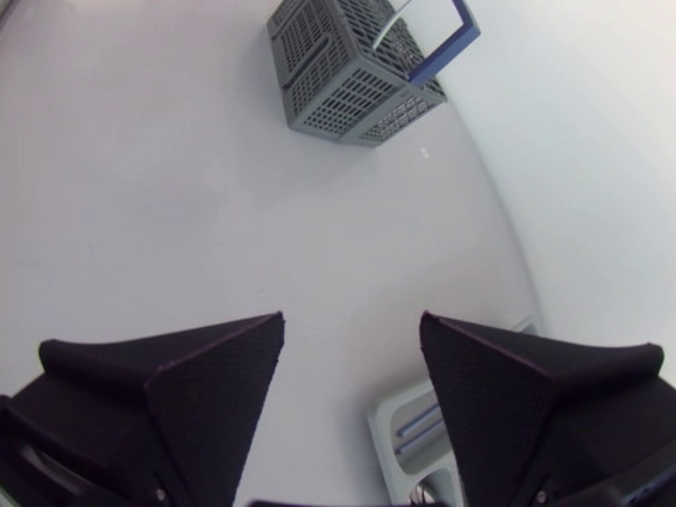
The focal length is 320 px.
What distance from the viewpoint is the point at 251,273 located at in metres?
0.246

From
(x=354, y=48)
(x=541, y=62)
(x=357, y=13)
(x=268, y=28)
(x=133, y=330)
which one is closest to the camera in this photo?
(x=133, y=330)

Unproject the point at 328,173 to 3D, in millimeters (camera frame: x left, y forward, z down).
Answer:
(10, 337, -85)

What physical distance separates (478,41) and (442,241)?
586 millimetres

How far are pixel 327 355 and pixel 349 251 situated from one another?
107mm

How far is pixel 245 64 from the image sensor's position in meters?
0.312

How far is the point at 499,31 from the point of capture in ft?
1.880

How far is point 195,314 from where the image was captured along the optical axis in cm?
20.7

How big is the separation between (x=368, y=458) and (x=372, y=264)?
0.196 meters

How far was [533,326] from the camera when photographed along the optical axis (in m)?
0.432

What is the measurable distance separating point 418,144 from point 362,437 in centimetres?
43.4

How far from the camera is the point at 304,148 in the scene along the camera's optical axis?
328mm

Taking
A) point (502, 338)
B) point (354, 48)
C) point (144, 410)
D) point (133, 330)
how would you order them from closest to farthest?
point (144, 410) → point (502, 338) → point (133, 330) → point (354, 48)

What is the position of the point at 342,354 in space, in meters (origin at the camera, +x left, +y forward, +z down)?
(-0.004, 0.273, 0.089)

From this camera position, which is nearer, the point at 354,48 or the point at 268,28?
the point at 354,48

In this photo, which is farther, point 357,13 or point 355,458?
point 357,13

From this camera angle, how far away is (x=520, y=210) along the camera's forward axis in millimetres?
642

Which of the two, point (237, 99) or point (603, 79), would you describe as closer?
point (237, 99)

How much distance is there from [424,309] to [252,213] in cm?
22.2

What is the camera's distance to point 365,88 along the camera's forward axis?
275 mm

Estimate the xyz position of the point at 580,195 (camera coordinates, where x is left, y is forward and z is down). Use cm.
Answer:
(-51.3, 52.9, -11.8)

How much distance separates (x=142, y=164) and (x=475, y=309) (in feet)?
1.468

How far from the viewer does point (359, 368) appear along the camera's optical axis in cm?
27.9
